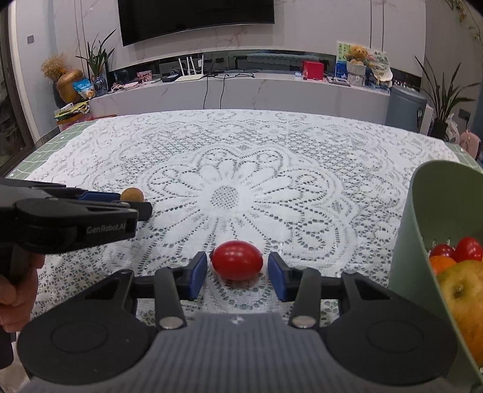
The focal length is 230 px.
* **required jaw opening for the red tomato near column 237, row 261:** 0.033 metres
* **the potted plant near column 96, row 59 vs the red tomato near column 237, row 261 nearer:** The red tomato
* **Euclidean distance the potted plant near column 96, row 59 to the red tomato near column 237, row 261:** 2.287 metres
